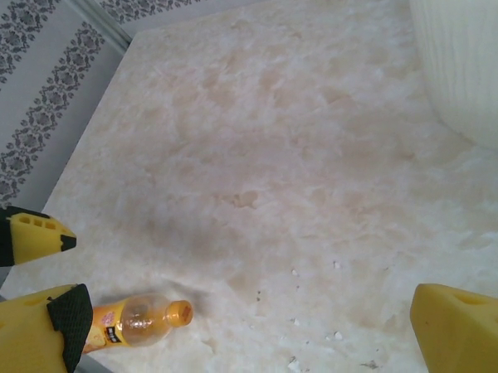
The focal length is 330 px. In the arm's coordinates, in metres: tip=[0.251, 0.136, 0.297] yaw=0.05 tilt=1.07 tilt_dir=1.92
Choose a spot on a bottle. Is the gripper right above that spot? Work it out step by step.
Bottle: pixel (137, 322)
Spot straight below the gripper: (392, 348)
Gap right in the image: about -0.285 m
Gap up in the image: about 0.035 m
Image right, in the arm's axes = (cos(yaw), sin(yaw)) = (cos(0.05), sin(0.05)) = (0.999, 0.050)
Image up, in the arm's axes = (-sin(yaw), cos(yaw)) = (-0.050, 0.999)
Move = gap right * image right + gap up * image up = -0.285 * (0.999, 0.050) + 0.035 * (-0.050, 0.999) = (-0.286, 0.021) m
New position = tip + move = (0.251, 0.136) + (-0.286, 0.021) = (-0.035, 0.157) m
Distance to move = sqrt((-0.286)^2 + 0.021^2) = 0.287 m
Lined up (within 0.02 m)? 0.287 >= 0.02, so no
